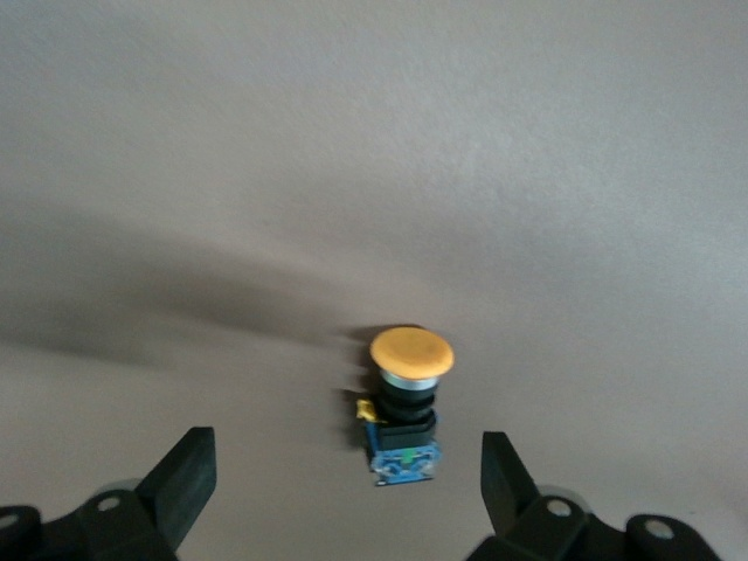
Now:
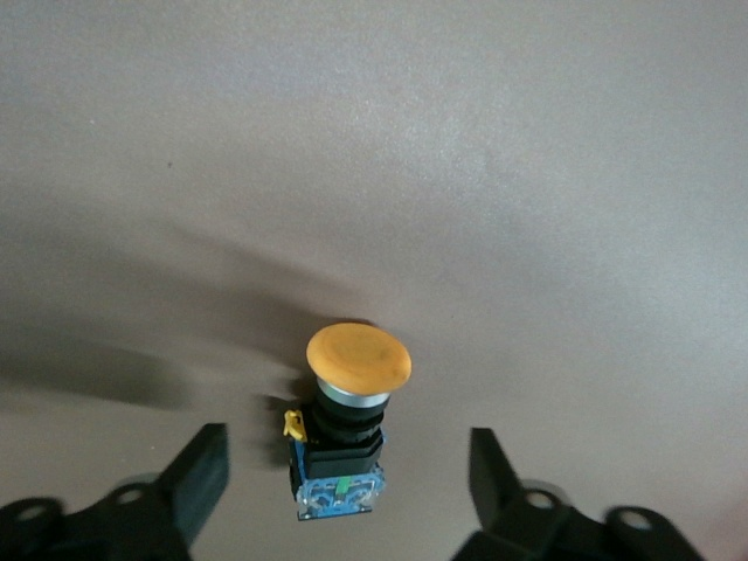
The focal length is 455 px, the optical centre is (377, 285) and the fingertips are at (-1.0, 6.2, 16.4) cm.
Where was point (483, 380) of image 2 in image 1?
[519, 368]
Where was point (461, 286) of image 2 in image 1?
[490, 292]
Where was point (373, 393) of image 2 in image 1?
[424, 378]
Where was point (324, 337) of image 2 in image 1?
[383, 339]
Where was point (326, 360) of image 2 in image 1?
[386, 356]
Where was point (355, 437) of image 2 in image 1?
[413, 415]
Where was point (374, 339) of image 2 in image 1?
[422, 338]
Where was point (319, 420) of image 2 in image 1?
[385, 404]
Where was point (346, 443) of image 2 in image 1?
[407, 421]
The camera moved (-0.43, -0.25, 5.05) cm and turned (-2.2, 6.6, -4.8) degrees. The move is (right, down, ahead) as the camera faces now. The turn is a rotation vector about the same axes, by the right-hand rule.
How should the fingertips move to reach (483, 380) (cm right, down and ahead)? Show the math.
Same point in image 1: (519, 368)
Lens distortion: small
Without the rotation = (519, 368) rotated by (2.2, -6.6, 4.8) degrees = (456, 357)
Parallax in x = 456 − 483 = -27 px
Pixels from centre = 456 − 377 = 79 px
Depth = (focal length × move right − pixels from centre × move ahead) / parallax = (455 × (-0.43) − 79 × 5.05) / (-27) = (-195.65 − 398.95) / (-27) = -594.6 / (-27) = 22.0 cm
Right of the camera = (x − centre x) × depth / focal length = (483 − 377) × 22.0 / 455 = 5.1 cm
Down from the camera = (y − centre y) × depth / focal length = (380 − 285) × 22.0 / 455 = 4.6 cm
Offset = (right, down, depth) − fingertips = (5.1, 4.6, 22.0) − (-1.0, 6.2, 16.4) = (6.1, -1.6, 5.6) cm
Would closing now pinch that exact spot? no
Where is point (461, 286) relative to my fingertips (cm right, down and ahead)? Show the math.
Same point in image 1: (490, 292)
Lens distortion: small
Without the rotation = (490, 292) rotated by (2.2, -6.6, 4.8) degrees = (435, 282)
Parallax in x = 435 − 461 = -26 px
Pixels from centre = 435 − 377 = 58 px
Depth = (focal length × move right − pixels from centre × move ahead) / parallax = (455 × (-0.43) − 58 × 5.05) / (-26) = (-195.65 − 292.9) / (-26) = -488.55 / (-26) = 18.8 cm
Right of the camera = (x − centre x) × depth / focal length = (461 − 377) × 18.8 / 455 = 3.5 cm
Down from the camera = (y − centre y) × depth / focal length = (286 − 285) × 18.8 / 455 = 0.0 cm
Offset = (right, down, depth) − fingertips = (3.5, 0.0, 18.8) − (-1.0, 6.2, 16.4) = (4.5, -6.2, 2.4) cm
Would closing now pinch that exact spot? no
